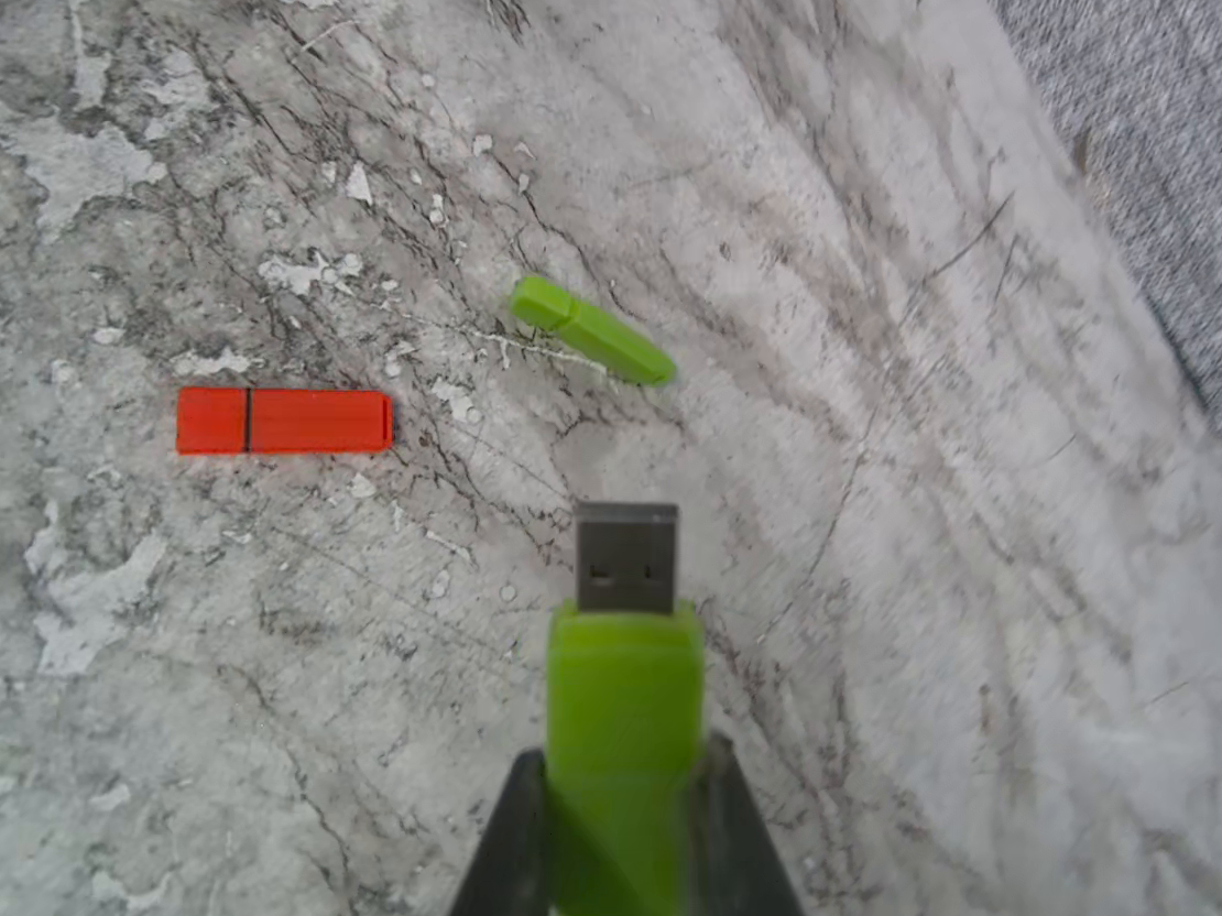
> depth of the cover
(Unit: meters) No need to be exact.
0.20
> Is the bare metal plug more than 0.024 metres wide, edge to edge? Write 1 for yes and 0 for no.
0
> depth of the bare metal plug
(Unit: meters) No need to be exact.
0.09
> Which sits further from the lens, the green drive at (624, 729) or the usb drive at (316, 421)?
usb drive
